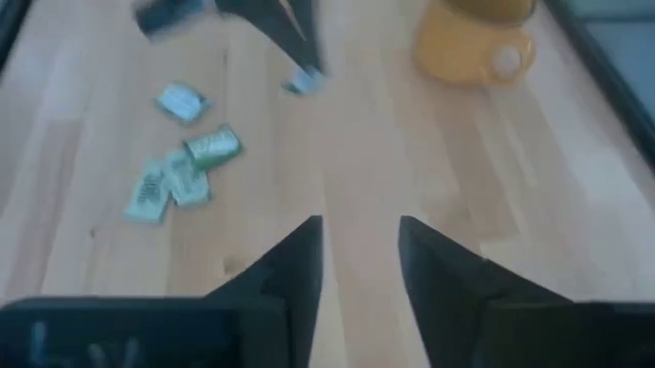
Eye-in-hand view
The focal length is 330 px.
end effector tip to the mug at 463,40 distance: 320 millimetres
